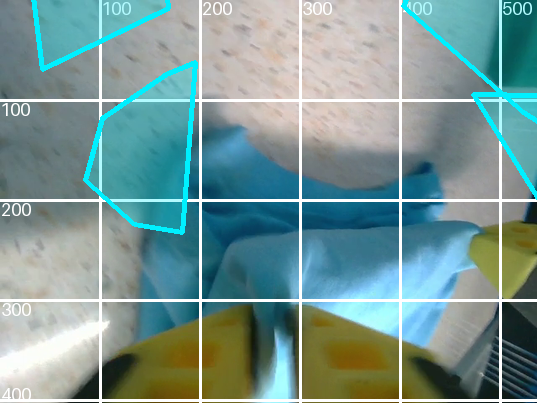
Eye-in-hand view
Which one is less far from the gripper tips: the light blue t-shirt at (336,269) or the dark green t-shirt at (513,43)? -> The light blue t-shirt
